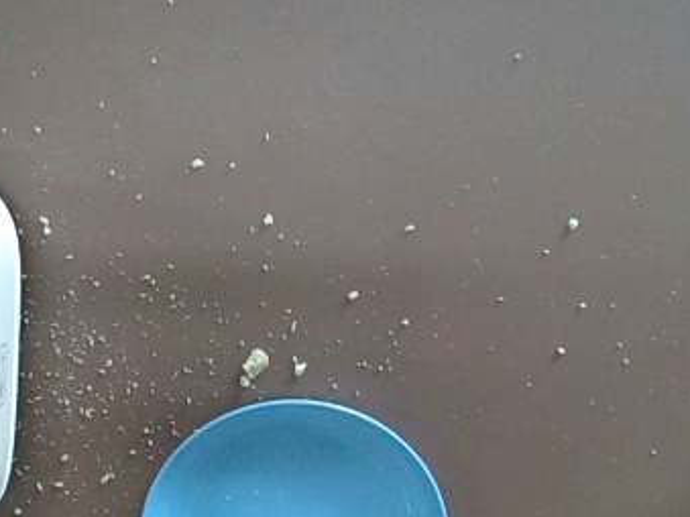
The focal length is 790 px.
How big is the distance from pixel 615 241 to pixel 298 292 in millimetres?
197

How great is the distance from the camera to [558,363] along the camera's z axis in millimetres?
515

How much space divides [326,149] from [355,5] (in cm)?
8.3

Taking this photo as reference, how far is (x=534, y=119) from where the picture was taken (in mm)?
493

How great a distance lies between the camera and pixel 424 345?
504 mm

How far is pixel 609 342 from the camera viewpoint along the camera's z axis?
0.516 meters

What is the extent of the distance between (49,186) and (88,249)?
0.146 feet

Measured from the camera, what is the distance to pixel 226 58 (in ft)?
1.543

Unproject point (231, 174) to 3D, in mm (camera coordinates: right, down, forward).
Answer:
(-70, -51, 479)

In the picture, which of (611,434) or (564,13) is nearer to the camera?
(564,13)

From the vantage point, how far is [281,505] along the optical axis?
502mm

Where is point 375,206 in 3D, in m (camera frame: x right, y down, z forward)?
(0.017, -0.031, 0.490)

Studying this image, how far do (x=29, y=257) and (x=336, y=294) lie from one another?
0.192 m

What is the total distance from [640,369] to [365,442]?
0.594 feet

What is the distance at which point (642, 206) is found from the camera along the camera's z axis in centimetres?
50.6

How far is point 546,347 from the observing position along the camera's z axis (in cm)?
51.2

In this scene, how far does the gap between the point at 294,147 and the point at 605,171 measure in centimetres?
18.8

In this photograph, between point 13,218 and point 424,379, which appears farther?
point 424,379

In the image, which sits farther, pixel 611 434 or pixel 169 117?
pixel 611 434

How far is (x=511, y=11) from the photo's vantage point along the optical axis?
48.4cm

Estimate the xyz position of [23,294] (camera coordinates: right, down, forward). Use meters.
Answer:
(-0.201, 0.022, 0.473)
